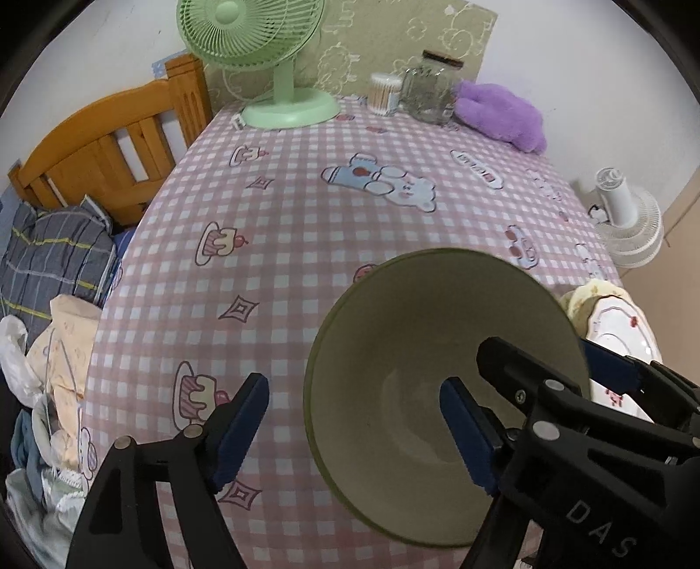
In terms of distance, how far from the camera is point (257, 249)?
23.2 centimetres

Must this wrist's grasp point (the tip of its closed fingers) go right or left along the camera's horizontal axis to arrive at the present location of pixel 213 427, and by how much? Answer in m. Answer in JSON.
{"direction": "left", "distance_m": 0.044}

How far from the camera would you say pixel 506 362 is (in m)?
0.092

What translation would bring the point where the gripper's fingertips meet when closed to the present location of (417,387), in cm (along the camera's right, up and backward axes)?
(3.5, -1.0, -1.0)

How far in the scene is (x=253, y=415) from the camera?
0.091 metres

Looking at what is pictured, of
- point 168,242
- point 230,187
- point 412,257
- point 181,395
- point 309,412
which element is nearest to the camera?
point 309,412

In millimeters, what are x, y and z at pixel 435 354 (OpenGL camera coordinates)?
(45, -27, -143)

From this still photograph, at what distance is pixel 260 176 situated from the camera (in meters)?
0.279

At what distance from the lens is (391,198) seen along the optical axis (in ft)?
0.914

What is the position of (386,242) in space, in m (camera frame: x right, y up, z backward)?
(0.032, 0.060, -0.248)

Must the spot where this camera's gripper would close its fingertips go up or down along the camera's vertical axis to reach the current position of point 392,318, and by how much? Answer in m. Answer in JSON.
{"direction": "up", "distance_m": 0.029}

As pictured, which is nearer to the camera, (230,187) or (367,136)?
(230,187)

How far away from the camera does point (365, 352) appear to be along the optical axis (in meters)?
0.124

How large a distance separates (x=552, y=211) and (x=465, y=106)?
0.837 ft

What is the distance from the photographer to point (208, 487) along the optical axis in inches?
2.01

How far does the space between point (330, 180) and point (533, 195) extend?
31.7 centimetres

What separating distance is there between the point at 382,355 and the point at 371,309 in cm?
2.9

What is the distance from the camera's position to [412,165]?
315 millimetres

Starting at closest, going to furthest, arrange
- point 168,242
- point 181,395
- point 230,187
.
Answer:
point 181,395 < point 168,242 < point 230,187

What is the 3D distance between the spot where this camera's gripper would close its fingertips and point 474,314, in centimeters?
7.1

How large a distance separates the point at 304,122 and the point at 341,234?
24.5cm

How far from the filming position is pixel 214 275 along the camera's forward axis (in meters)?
0.216

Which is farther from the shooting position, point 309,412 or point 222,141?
point 222,141

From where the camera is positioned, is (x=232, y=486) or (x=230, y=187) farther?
(x=230, y=187)

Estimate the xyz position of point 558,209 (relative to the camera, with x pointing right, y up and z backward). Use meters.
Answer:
(0.343, 0.160, -0.330)

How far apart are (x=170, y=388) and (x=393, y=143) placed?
40.2 cm

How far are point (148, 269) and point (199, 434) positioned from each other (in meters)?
0.225
